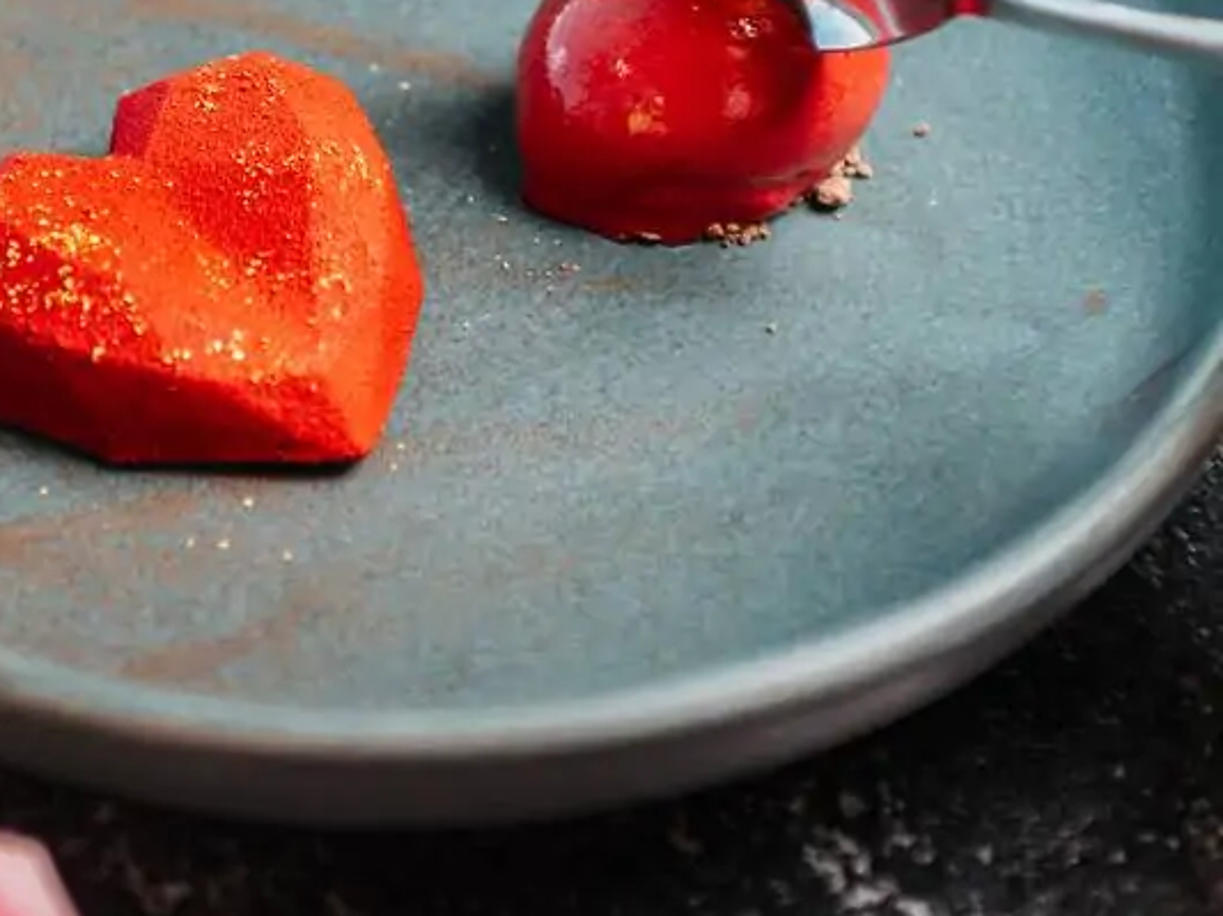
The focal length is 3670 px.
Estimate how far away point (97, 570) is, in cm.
49.1
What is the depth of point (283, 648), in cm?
48.3
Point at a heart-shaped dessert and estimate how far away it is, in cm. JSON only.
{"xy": [184, 278], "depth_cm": 51.4}
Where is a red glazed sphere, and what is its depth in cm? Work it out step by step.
Pixel: (678, 99)
Opposite edges: (517, 99), (879, 99)
Span in pixels = 879 - 517 = 362 px
Physical span: about 5.3 cm
Depth = focal length * physical span / span in pixels = 3670 * 5.3 / 362 = 53.7 cm
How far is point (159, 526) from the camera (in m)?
0.496
